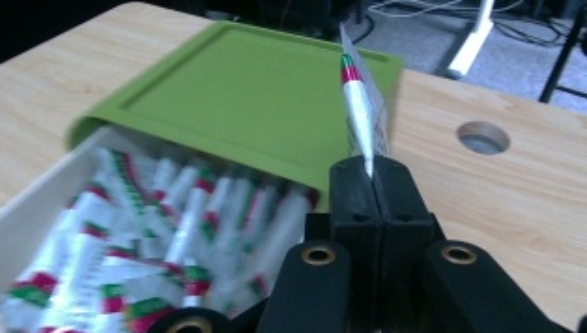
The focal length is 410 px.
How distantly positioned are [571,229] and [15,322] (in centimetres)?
35.5

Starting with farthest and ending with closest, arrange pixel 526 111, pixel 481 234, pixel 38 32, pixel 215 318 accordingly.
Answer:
1. pixel 38 32
2. pixel 526 111
3. pixel 481 234
4. pixel 215 318

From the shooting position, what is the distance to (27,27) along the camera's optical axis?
0.940 meters

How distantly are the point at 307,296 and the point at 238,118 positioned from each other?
0.533 feet

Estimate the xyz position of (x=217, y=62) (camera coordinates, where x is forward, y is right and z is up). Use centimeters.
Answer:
(26.0, -4.7, 6.5)

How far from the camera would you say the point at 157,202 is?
0.214 m

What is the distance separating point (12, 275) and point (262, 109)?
14.7 centimetres

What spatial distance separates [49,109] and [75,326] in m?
0.339

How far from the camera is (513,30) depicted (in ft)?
5.716

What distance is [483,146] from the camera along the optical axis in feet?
1.269

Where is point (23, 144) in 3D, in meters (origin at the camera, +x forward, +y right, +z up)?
(0.413, -0.260, 0.021)

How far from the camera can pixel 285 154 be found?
7.58 inches

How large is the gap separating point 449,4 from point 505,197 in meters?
1.921

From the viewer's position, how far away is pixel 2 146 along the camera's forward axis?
0.411 metres

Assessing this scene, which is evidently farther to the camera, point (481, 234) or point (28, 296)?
point (481, 234)

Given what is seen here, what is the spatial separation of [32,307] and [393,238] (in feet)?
0.590

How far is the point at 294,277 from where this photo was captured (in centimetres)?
6.7

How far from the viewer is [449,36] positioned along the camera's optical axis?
1.731 meters

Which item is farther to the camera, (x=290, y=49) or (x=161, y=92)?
(x=290, y=49)

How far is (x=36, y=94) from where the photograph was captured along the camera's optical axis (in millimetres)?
478

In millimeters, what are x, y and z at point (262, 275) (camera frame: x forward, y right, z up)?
(177, -13, -48)

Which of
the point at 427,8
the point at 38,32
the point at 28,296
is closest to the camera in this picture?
the point at 28,296

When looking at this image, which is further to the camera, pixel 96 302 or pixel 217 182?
pixel 217 182
